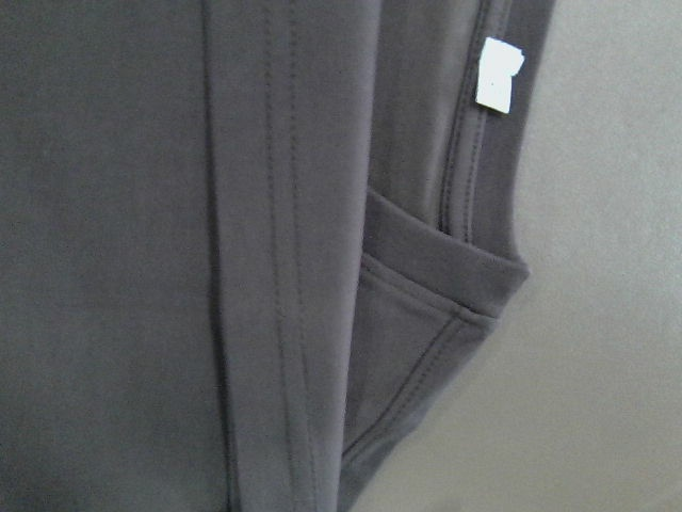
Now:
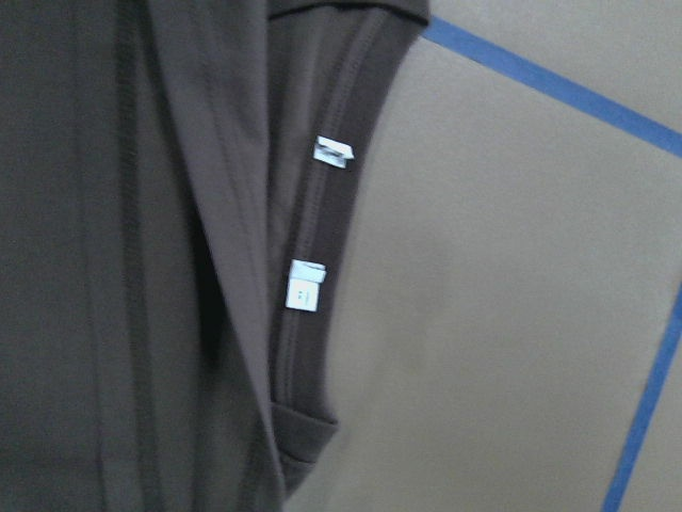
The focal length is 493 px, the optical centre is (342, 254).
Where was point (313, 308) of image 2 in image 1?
[506, 110]
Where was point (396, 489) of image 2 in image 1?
[582, 360]
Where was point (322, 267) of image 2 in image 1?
[518, 52]
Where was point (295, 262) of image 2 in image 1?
[488, 41]
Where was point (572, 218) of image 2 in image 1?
out of view
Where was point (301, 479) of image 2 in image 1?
[480, 339]
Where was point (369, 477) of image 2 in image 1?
[552, 343]
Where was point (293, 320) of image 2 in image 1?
[479, 125]
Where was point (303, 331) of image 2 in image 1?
[489, 142]
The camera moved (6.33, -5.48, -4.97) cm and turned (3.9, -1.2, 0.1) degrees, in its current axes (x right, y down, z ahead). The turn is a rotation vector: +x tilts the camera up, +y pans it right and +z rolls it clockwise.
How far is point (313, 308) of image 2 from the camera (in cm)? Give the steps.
Same point in image 1: (506, 110)
Lens distortion: small
With the camera's turn undone = (506, 110) rotated by (-3.9, 1.2, -0.1) degrees = (514, 145)
Shift in x = 514 - 313 = 201 px
Pixels from centre = 514 - 342 = 172 px
Depth = (focal length * move right - pixels from centre * move ahead) / shift = (493 * 6.33 - 172 * (-4.97)) / 201 = (3120.69 - (-854.84)) / 201 = 3975.53 / 201 = 19.8 cm
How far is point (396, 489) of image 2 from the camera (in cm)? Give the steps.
Same point in image 1: (582, 360)
Lens distortion: small
With the camera's turn undone = (582, 360) rotated by (-3.9, 1.2, -0.1) degrees = (599, 397)
Shift in x = 599 - 396 = 203 px
Pixels from centre = 599 - 342 = 257 px
Depth = (focal length * move right - pixels from centre * move ahead) / shift = (493 * 6.33 - 257 * (-4.97)) / 203 = (3120.69 - (-1277.29)) / 203 = 4397.98 / 203 = 21.7 cm
